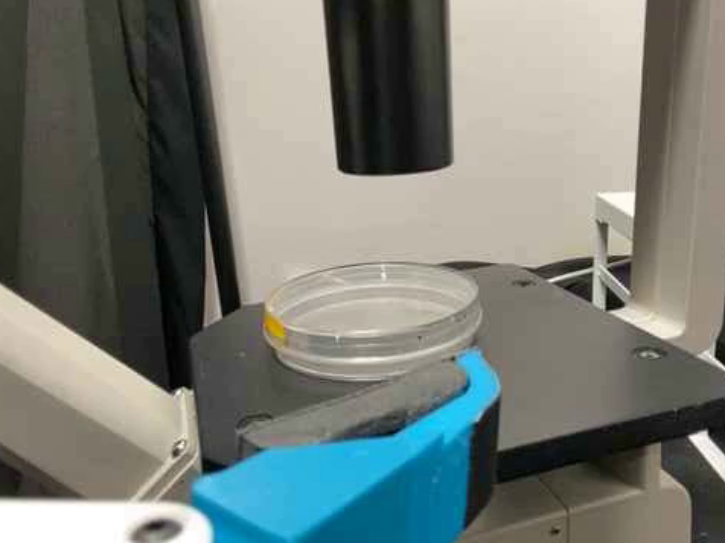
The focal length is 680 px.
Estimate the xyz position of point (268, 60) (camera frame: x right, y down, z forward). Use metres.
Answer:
(-0.158, -0.359, 1.178)

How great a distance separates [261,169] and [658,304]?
97.3 cm

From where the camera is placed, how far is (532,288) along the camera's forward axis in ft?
1.165

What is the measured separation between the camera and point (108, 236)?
1069 mm

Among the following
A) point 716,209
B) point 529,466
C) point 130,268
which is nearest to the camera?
point 529,466

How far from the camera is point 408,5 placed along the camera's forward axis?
23.3cm

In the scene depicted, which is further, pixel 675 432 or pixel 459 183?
pixel 459 183

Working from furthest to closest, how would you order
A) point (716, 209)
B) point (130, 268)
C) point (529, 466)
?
point (130, 268) → point (716, 209) → point (529, 466)

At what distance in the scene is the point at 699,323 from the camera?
0.313 m

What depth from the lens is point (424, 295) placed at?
297 millimetres

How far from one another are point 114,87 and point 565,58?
2.419ft

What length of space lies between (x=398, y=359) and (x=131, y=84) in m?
0.993

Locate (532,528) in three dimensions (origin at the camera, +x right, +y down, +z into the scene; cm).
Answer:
(6.8, 10.3, 27.2)

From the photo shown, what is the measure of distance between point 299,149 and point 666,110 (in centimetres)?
95.7

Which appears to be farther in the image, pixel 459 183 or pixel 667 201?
pixel 459 183

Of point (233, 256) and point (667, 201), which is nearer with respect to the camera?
point (667, 201)

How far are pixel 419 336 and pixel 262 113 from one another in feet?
3.285

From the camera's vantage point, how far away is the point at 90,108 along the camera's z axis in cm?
102.2

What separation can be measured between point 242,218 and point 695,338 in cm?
101.1

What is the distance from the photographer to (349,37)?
23.9cm

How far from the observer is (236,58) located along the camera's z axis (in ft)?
3.869

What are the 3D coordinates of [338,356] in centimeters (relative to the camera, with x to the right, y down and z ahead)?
(-0.9, 3.3, 26.5)

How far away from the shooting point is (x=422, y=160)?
25.0 centimetres
